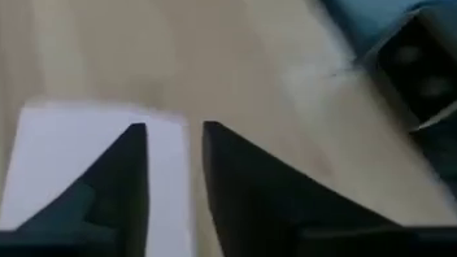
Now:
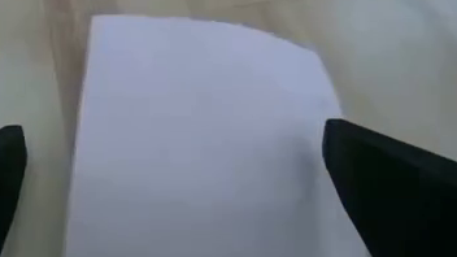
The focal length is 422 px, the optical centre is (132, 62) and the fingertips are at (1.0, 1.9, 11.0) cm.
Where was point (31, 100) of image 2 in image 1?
out of view
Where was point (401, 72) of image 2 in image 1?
[248, 133]
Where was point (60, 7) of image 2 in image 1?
[4, 100]
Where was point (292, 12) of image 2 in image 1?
[169, 87]
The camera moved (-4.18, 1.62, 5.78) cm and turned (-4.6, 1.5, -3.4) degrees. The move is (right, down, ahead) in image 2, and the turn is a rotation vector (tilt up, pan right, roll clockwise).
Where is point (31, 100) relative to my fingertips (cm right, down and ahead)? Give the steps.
Match in image 1: out of view, so can't triangulate
Estimated depth ~ 11.9 cm
Right of the camera = (x - centre x) * depth / focal length = (31 - 132) * 11.9 / 422 = -2.8 cm
Down from the camera = (y - centre y) * depth / focal length = (100 - 62) * 11.9 / 422 = 1.1 cm
Offset = (right, down, depth) - fingertips = (-2.8, 1.1, 11.9) - (1.0, 1.9, 11.0) = (-3.8, -0.8, 0.9) cm
Between the fingers? maybe
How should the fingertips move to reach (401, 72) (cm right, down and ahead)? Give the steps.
Match in image 1: (248, 133)
Lens distortion: small
Corrected for the turn = (248, 133) rotated by (4.6, -1.5, 3.4) degrees = (232, 104)
Shift in x = 232 - 401 = -169 px
Pixels from centre = 232 - 132 = 100 px
Depth = (focal length * move right - pixels from centre * move ahead) / shift = (422 * (-4.18) - 100 * 5.78) / (-169) = (-1763.96 - 578) / (-169) = -2341.96 / (-169) = 13.9 cm
Right of the camera = (x - centre x) * depth / focal length = (401 - 132) * 13.9 / 422 = 8.9 cm
Down from the camera = (y - centre y) * depth / focal length = (72 - 62) * 13.9 / 422 = 0.3 cm
Offset = (right, down, depth) - fingertips = (8.9, 0.3, 13.9) - (1.0, 1.9, 11.0) = (7.9, -1.6, 2.9) cm
Between the fingers? no
